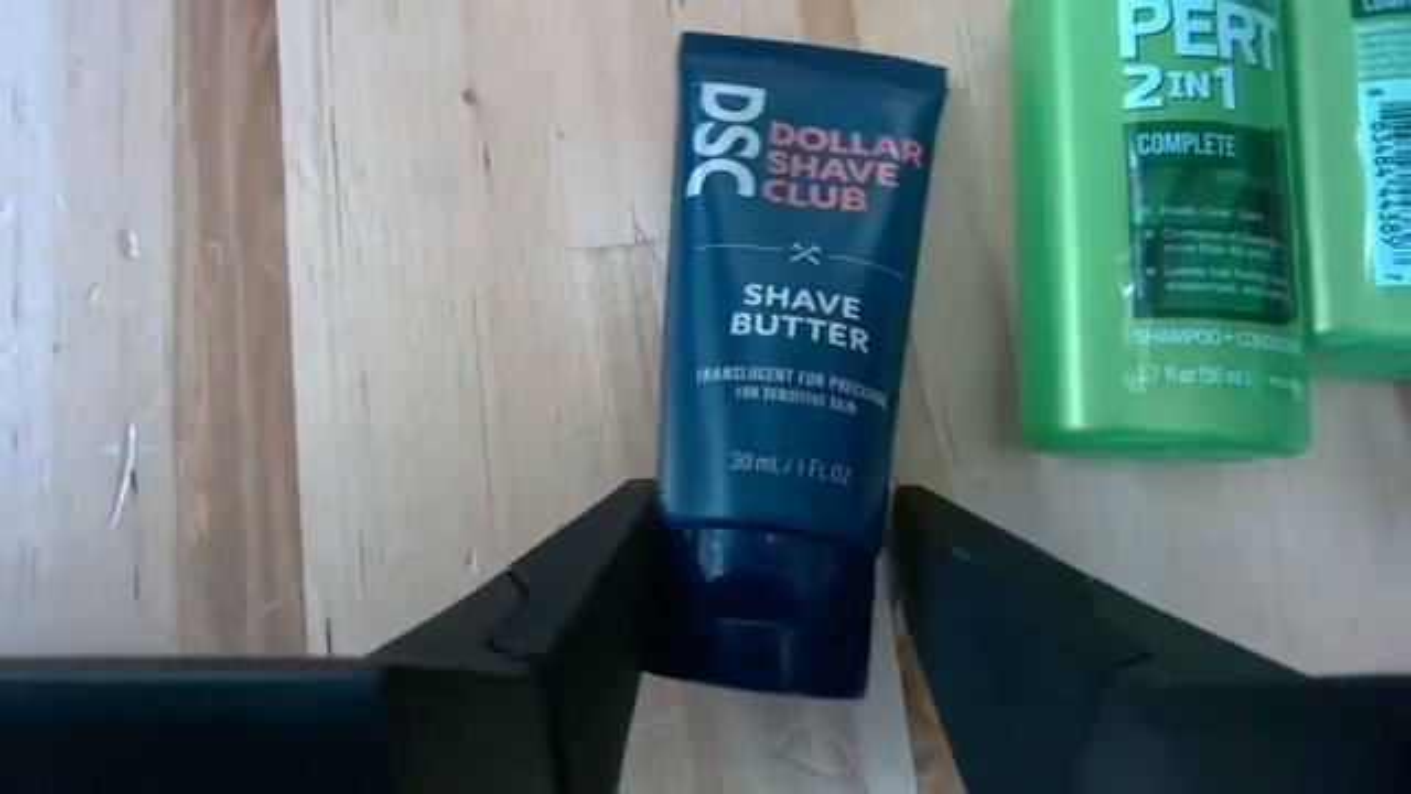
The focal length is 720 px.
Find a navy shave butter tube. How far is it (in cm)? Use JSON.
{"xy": [788, 378], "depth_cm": 9.4}
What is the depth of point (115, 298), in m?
0.109
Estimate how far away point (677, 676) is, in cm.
8.9
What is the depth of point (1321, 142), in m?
0.104
